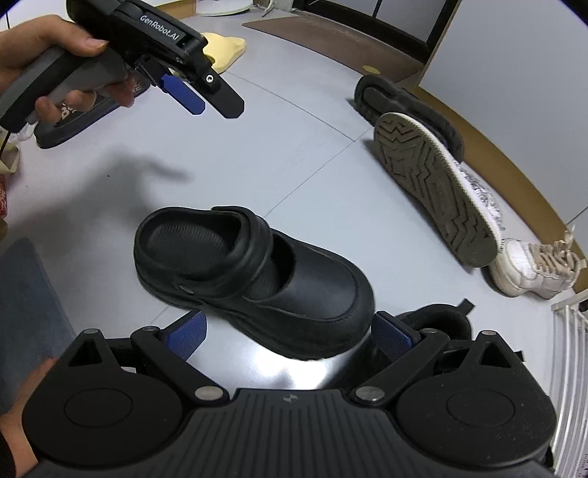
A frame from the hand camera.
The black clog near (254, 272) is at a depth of 20.5 centimeters.
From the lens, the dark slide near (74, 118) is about 34.3 centimeters away.
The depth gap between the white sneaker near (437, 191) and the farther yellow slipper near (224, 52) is 12.7 centimeters.
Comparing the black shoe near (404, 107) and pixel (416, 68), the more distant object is pixel (416, 68).
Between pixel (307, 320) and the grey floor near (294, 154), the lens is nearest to pixel (307, 320).
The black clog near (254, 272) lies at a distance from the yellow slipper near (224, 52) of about 55.8 centimeters.
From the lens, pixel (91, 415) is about 3.8 centimeters away.
